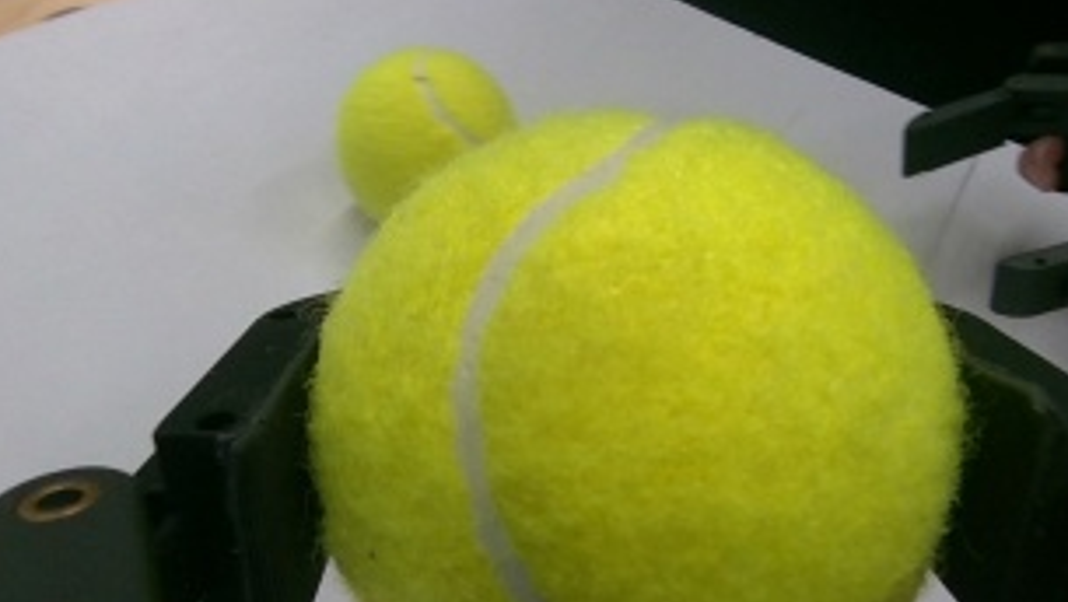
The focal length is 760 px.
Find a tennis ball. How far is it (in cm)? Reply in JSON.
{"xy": [635, 428], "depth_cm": 6.6}
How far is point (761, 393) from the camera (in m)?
0.067
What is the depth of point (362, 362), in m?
0.076
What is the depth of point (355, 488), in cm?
7.7
